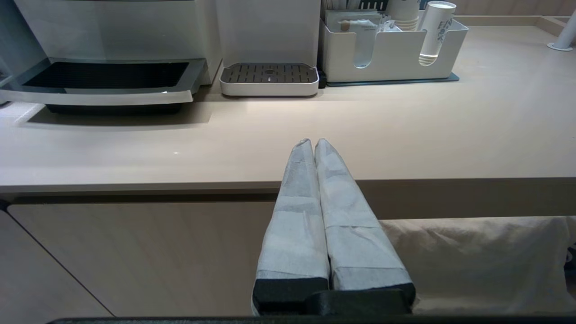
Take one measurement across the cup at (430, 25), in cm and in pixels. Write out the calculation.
Actual size ≈ 5.3 cm
Edges: (420, 22), (446, 32)
Apparent size = sqrt((446 - 420)^2 + (32 - 22)^2) = 28 px
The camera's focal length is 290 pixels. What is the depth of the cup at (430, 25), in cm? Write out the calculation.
Distance = focal length * actual size / apparent size = 290 * 5.3 / 28 = 54.9 cm
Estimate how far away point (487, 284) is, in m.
0.759
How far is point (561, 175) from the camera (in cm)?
40.9
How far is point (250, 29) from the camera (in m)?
0.562
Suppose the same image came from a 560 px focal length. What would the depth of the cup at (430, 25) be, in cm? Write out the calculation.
Distance = focal length * actual size / apparent size = 560 * 5.3 / 28 = 106.0 cm
